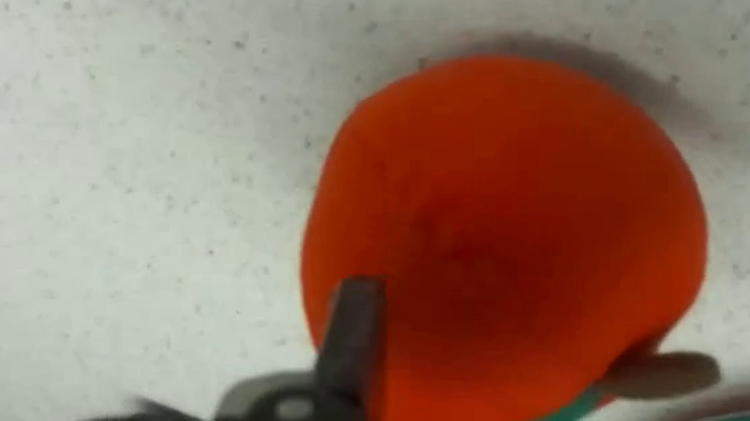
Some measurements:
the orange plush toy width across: 8.0 cm
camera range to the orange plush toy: 18.1 cm
